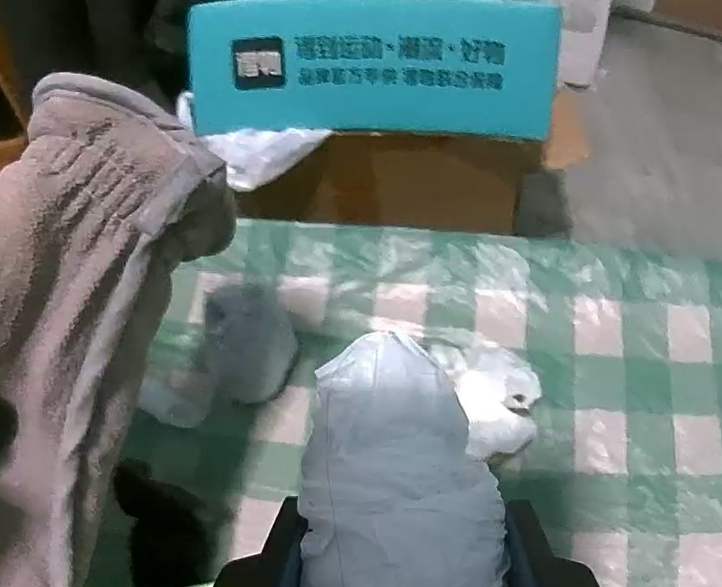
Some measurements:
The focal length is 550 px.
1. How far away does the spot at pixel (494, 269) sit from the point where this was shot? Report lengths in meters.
0.326m.
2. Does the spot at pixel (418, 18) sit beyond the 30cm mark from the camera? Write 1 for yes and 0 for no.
1
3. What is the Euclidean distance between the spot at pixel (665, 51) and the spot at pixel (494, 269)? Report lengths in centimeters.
127.6cm.
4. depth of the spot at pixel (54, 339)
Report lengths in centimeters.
14.5cm.
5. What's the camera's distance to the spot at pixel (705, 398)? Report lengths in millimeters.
272mm.
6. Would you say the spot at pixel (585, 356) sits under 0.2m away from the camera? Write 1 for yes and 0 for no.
0
